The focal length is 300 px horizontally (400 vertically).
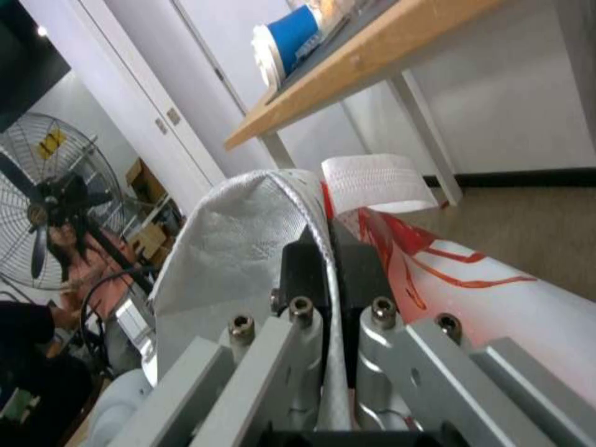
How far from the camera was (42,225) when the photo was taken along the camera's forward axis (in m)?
1.035

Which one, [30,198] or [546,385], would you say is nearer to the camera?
[546,385]

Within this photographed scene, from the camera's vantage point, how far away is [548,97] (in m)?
0.799

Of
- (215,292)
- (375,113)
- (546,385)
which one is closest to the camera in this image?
(546,385)

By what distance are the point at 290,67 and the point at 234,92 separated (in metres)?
0.794

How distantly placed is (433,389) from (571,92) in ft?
3.252

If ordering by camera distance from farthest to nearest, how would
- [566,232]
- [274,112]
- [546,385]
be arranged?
[566,232] > [274,112] > [546,385]

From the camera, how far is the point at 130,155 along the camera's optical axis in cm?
458.3

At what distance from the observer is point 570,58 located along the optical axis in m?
0.722

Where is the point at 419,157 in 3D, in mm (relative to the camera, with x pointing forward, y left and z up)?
(1311, -523, 220)

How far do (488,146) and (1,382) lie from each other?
187.8 centimetres

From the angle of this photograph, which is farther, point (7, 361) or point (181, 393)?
point (7, 361)

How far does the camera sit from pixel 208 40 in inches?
46.49

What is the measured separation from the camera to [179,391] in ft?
0.223

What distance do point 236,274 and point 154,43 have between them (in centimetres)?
118.9

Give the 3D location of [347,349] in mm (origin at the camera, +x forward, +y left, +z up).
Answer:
(99, -16, -31)

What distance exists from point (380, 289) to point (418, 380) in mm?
29

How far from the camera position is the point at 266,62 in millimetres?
502

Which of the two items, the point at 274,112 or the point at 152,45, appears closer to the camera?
the point at 274,112

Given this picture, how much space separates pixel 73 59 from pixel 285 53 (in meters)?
1.148

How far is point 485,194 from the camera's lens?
3.635ft

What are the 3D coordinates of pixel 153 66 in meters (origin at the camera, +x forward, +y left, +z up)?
(1.107, 0.543, 0.439)

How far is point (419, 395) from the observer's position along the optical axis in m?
0.075
